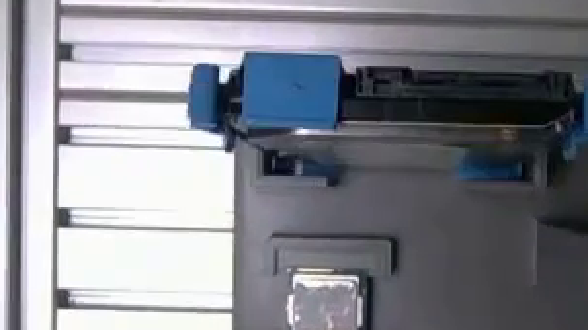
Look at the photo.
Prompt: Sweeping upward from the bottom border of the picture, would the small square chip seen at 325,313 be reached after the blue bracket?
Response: No

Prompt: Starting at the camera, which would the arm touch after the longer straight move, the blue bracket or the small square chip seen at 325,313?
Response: The small square chip

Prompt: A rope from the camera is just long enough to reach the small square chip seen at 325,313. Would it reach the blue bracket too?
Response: Yes

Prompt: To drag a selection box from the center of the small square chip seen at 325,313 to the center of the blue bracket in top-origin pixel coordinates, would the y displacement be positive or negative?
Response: Negative

